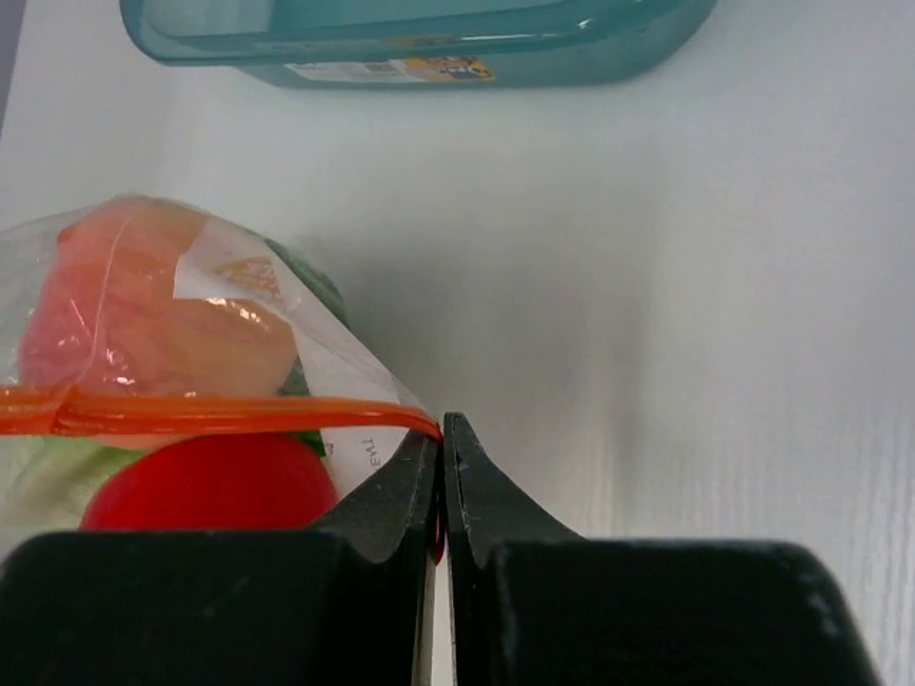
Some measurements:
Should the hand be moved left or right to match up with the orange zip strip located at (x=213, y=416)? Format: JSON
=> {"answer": "left"}
